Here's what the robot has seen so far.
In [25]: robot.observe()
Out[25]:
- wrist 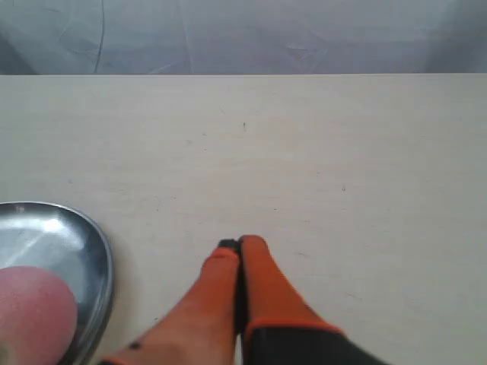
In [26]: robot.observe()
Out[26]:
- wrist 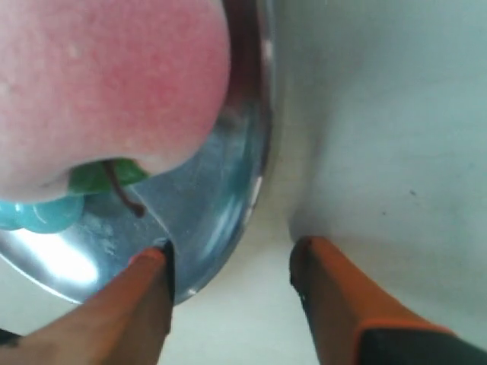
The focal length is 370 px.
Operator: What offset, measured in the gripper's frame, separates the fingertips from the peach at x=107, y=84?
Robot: 2.7 centimetres left, 6.1 centimetres up and 2.3 centimetres back
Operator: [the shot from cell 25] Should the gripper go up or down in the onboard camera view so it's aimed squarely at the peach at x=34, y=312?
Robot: down
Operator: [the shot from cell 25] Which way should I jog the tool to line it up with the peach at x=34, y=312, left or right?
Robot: left
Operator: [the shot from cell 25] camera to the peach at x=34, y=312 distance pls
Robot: 24.8 centimetres
